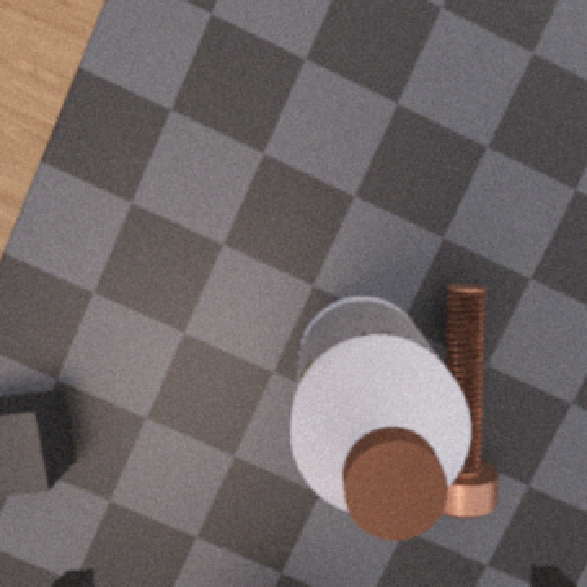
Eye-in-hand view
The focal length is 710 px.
**Which would be closer to the fingertips, the bottle near (377,418) or the block near (13,444)?**
The bottle.

**Up or down from the gripper's aim in the wrist cam: how far to the surface at (237,49) in mm? A rough figure will do. Spell it out.**
One hundred twenty-six millimetres up.

**Give the lateral move that would center the gripper on the bolt near (467,370). Use mm. A rough figure will do. Spell it out.**
Seventy-four millimetres right.

**How far to the side of the end effector does the surface at (237,49) lie in mm? A rough figure will do. Spell it out.**
Thirty-seven millimetres left.

**Fingertips to the surface at (142,308), what's the distance in mm? A rough figure will do. Spell it out.**
Two hundred sixty-five millimetres.

**How far forward along the tool axis does the bolt near (467,370) sit relative to the gripper's fingertips in mm? A rough figure will do. Spell it out.**
Two hundred twenty-one millimetres.

**How far ahead of the fingertips, along the approach axis, is the surface at (237,49) in mm? A rough figure will do. Spell it out.**
Two hundred fifty-two millimetres.

